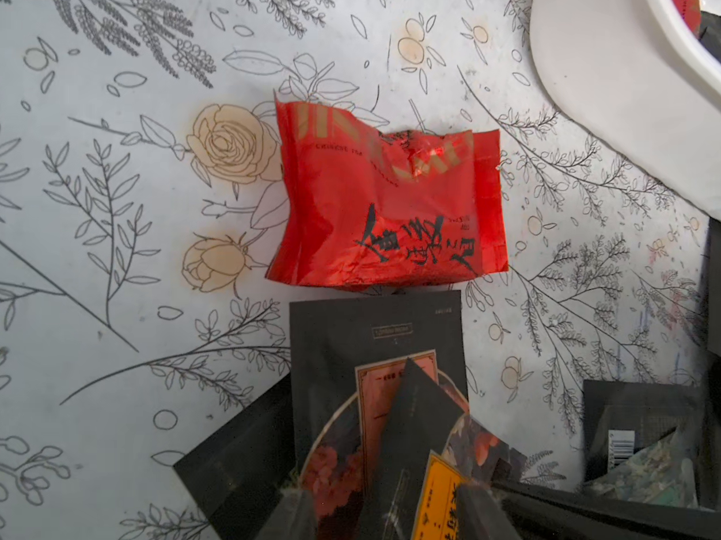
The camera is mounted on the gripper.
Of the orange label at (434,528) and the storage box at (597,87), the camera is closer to the orange label.
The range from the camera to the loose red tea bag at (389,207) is 13 cm.
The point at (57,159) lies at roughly 12 cm from the camera.
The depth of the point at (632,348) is 20 cm.
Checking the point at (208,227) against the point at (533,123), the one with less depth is the point at (208,227).
